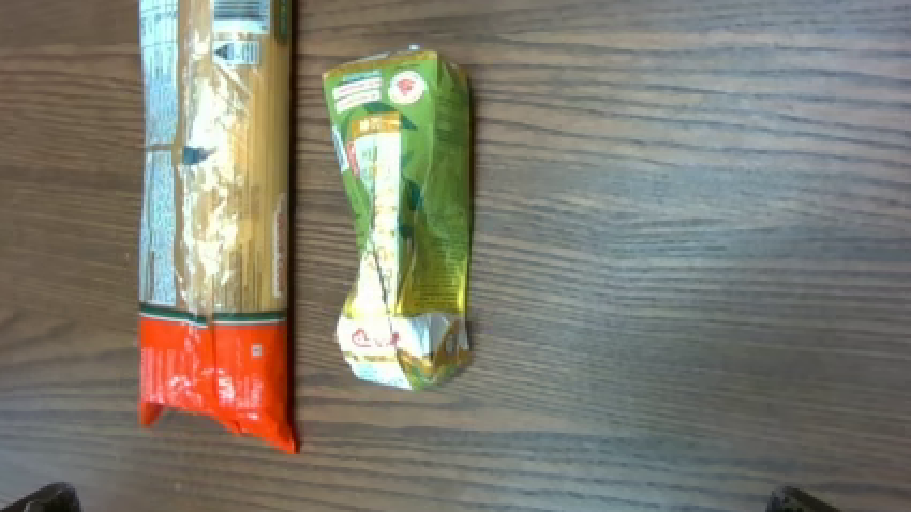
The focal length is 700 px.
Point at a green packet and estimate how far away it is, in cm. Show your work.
Location: (397, 95)
Edge pixels: (395, 55), (412, 389)
Apparent size = sqrt((412 - 395)^2 + (389 - 55)^2) = 334 px
Physical size ≈ 13.7 cm
Depth = focal length * physical size / apparent size = 700 * 13.7 / 334 = 28.7 cm
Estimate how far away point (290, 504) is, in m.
0.362
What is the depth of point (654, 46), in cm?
27.9
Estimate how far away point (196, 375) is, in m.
0.334
